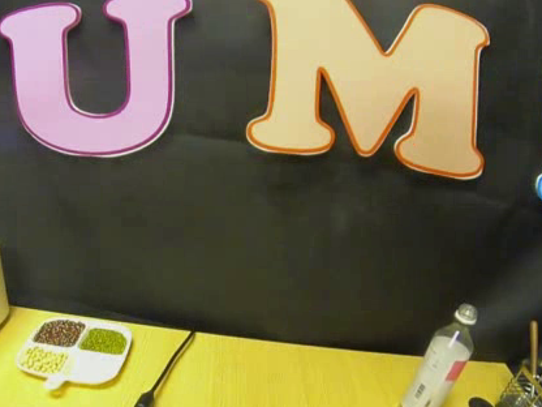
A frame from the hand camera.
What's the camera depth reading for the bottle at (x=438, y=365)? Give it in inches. Looks like 18.0 inches.
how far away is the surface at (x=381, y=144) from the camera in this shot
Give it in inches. That's 21.9 inches.
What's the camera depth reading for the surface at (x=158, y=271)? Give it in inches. It's about 23.9 inches away.
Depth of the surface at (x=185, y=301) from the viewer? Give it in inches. It's about 24.3 inches away.
